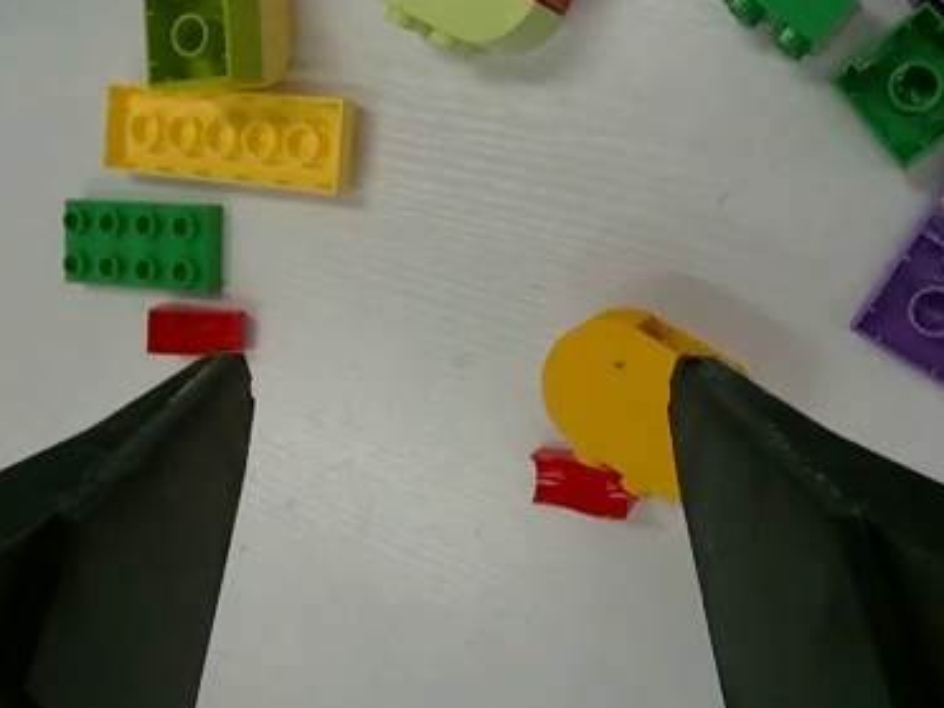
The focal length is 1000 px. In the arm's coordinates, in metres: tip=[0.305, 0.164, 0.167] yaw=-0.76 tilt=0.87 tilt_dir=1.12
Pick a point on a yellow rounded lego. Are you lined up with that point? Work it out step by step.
Yellow rounded lego: at (607, 371)
Where the gripper would land if lowered vertically: (651, 282)
Error right in the image ≈ -0.007 m
Error up in the image ≈ -0.023 m
Image right, in the arm's axes = (cos(yaw), sin(yaw)) = (cos(-0.76), sin(-0.76)) = (0.725, -0.689)
Image up, in the arm's axes = (-sin(yaw), cos(yaw)) = (0.689, 0.725)
Move = error right × image right + error up × image up = -0.007 × (0.725, -0.689) + (-0.023) × (0.689, 0.725) = (-0.021, -0.012) m
Goal = tip + move = (0.305, 0.164) + (-0.021, -0.012) = (0.284, 0.152) m
Distance to move = √((-0.021)² + (-0.012)²) = 0.024 m
Lined up (within 0.02 m)? 0.024 ≥ 0.02, so no
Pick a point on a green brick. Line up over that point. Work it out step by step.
Green brick: at (128, 244)
Where the gripper would land if lowered vertically: (651, 282)
Error right in the image ≈ -0.187 m
Error up in the image ≈ 0.010 m
Image right, in the arm's axes = (cos(yaw), sin(yaw)) = (cos(-0.76), sin(-0.76)) = (0.725, -0.689)
Image up, in the arm's axes = (-sin(yaw), cos(yaw)) = (0.689, 0.725)
Move = error right × image right + error up × image up = -0.187 × (0.725, -0.689) + 0.010 × (0.689, 0.725) = (-0.129, 0.136) m
Goal = tip + move = (0.305, 0.164) + (-0.129, 0.136) = (0.176, 0.300) m
Distance to move = √((-0.129)² + 0.136²) = 0.187 m
Lined up before moving (within 0.02 m)? 0.187 ≥ 0.02, so no
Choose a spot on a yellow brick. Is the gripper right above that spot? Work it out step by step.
Yellow brick: at (229, 138)
Where the gripper would land if lowered vertically: (651, 282)
Error right in the image ≈ -0.144 m
Error up in the image ≈ 0.047 m
Image right, in the arm's axes = (cos(yaw), sin(yaw)) = (cos(-0.76), sin(-0.76)) = (0.725, -0.689)
Image up, in the arm's axes = (-sin(yaw), cos(yaw)) = (0.689, 0.725)
Move = error right × image right + error up × image up = -0.144 × (0.725, -0.689) + 0.047 × (0.689, 0.725) = (-0.072, 0.133) m
Goal = tip + move = (0.305, 0.164) + (-0.072, 0.133) = (0.233, 0.297) m
Distance to move = √((-0.072)² + 0.133²) = 0.151 m
Lined up (within 0.02 m)? 0.151 ≥ 0.02, so no
